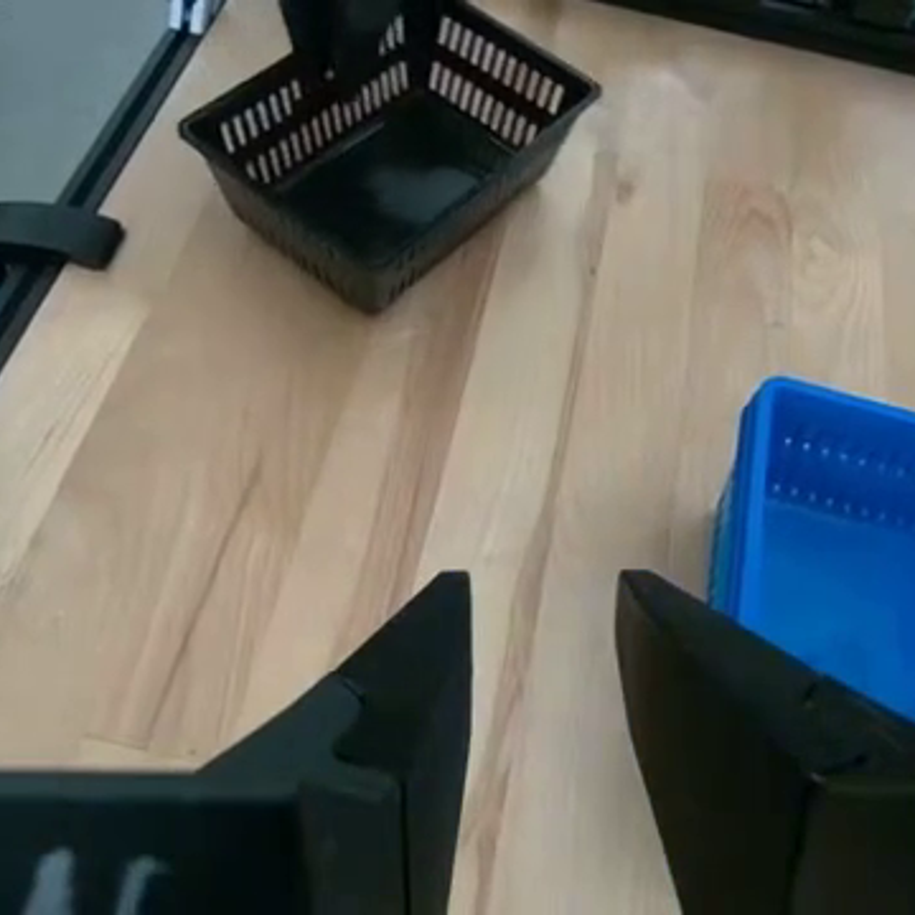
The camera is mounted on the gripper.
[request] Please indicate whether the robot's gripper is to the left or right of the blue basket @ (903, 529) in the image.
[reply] left
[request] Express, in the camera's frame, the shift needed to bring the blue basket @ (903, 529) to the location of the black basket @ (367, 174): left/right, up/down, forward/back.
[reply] left: 8.6 in; up: 6.6 in; forward: 3.3 in
